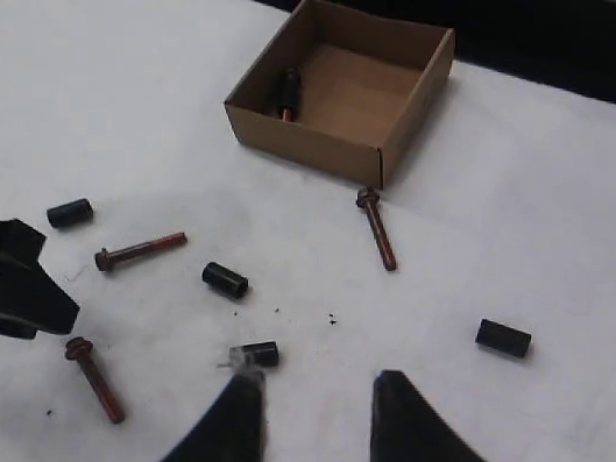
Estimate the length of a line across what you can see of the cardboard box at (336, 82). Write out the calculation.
Physical span ≈ 16.0 cm
Endpoints: (258, 57), (425, 112)
Span in the image = √((425 − 258)² + (112 − 57)²) = 176 px
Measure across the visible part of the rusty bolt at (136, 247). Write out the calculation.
Physical span ≈ 7.3 cm
Endpoints: (95, 263), (181, 232)
Span in the image = √((181 − 95)² + (263 − 232)²) = 91 px
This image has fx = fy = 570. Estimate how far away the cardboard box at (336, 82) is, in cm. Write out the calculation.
Distance = focal length × physical span ÷ span in the image = 570 × 16.0 ÷ 176 = 51.8 cm
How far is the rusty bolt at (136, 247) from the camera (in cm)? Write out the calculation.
Distance = focal length × physical span ÷ span in the image = 570 × 7.3 ÷ 91 = 45.7 cm
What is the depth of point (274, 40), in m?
0.532
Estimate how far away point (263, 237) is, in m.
0.481
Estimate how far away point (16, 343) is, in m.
0.456
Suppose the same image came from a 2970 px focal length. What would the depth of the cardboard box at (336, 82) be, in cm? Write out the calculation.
Distance = focal length × physical span ÷ span in the image = 2970 × 16.0 ÷ 176 = 270.0 cm
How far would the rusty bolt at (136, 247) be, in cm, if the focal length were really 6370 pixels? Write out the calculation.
Distance = focal length × physical span ÷ span in the image = 6370 × 7.3 ÷ 91 = 511.0 cm
